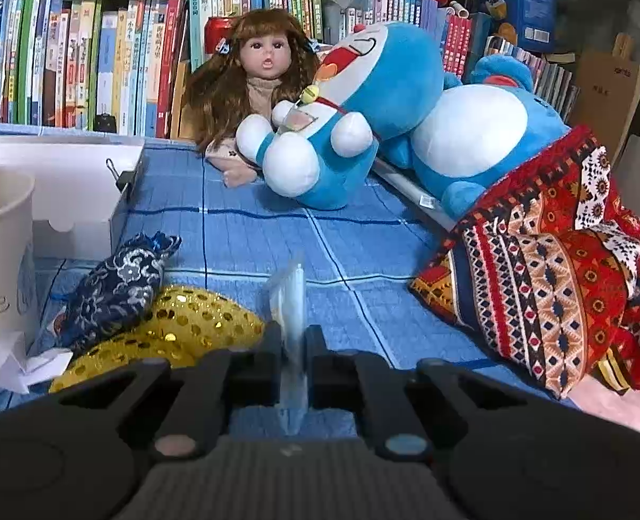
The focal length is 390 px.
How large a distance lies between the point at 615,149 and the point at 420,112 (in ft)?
1.386

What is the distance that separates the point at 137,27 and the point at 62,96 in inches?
6.57

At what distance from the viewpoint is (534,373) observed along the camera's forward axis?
0.231 metres

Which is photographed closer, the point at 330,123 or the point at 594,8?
the point at 330,123

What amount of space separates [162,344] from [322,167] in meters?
0.242

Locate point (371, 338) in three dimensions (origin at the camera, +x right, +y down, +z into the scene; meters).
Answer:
(0.035, 0.052, 0.260)

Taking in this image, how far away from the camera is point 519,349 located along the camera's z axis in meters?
0.238

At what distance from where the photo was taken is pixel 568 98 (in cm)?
60.8

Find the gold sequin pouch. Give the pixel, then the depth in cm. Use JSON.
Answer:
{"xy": [184, 322], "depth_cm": 19.0}

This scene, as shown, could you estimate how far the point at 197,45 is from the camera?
52.9cm

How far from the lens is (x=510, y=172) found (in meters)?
0.320

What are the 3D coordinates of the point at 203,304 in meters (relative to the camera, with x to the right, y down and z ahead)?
(-0.062, 0.024, 0.205)

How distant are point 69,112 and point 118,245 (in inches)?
16.32

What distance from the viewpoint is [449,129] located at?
1.242ft

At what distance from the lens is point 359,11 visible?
1.754 ft

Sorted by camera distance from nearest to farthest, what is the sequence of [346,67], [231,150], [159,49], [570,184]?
[570,184] < [346,67] < [231,150] < [159,49]

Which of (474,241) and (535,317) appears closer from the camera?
(535,317)

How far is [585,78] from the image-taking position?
22.57 inches

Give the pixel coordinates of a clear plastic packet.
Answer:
(289, 301)
